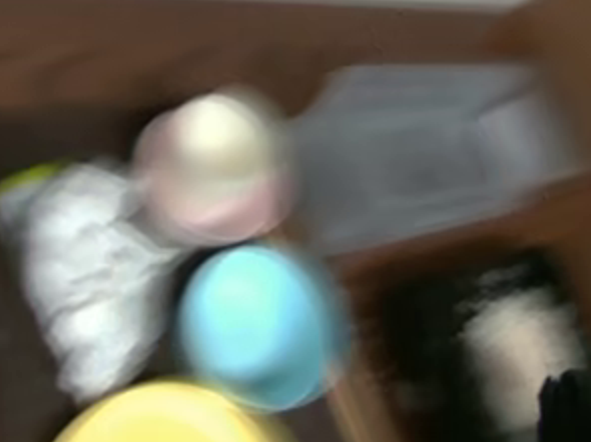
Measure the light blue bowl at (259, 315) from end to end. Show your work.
Actual size ≈ 12.6 cm
Edges: (185, 295), (337, 357)
Size in the image = √((337 − 185)² + (357 − 295)²) = 164 px
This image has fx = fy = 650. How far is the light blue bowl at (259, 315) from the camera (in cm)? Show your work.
Distance = focal length × actual size / size in the image = 650 × 12.6 / 164 = 49.9 cm
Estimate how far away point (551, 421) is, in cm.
8.9
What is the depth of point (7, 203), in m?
0.471
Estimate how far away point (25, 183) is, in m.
0.484
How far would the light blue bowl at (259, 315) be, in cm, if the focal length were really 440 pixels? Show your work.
Distance = focal length × actual size / size in the image = 440 × 12.6 / 164 = 33.8 cm
